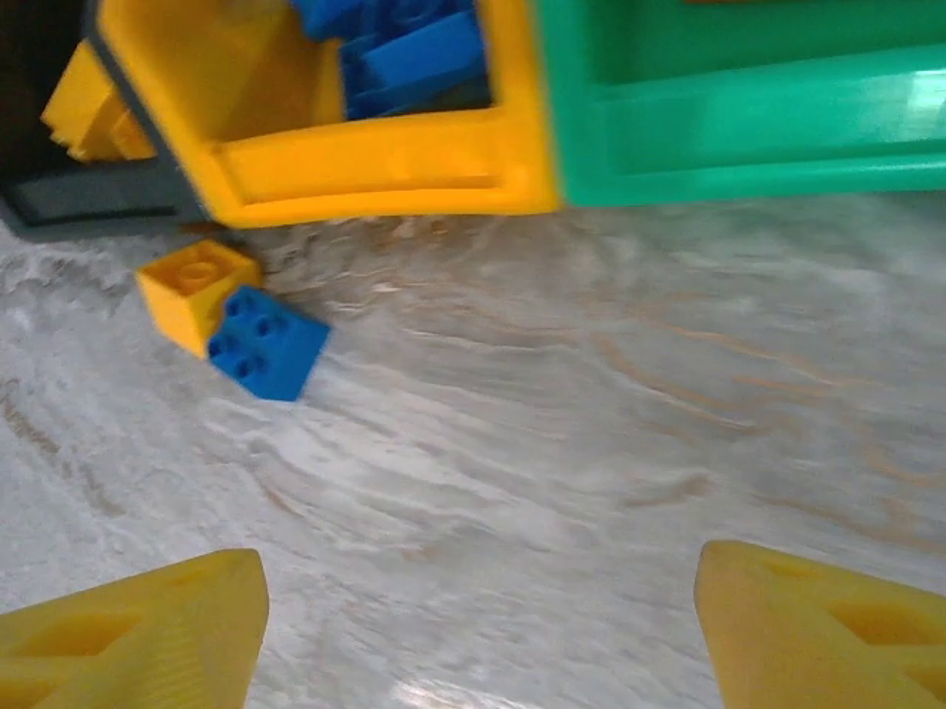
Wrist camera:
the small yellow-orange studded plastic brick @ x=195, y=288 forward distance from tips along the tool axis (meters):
0.135
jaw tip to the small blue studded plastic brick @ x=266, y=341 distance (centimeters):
13.1
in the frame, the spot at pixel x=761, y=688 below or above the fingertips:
below
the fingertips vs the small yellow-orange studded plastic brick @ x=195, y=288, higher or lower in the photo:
lower
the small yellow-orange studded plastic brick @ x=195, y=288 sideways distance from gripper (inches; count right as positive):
-4.1
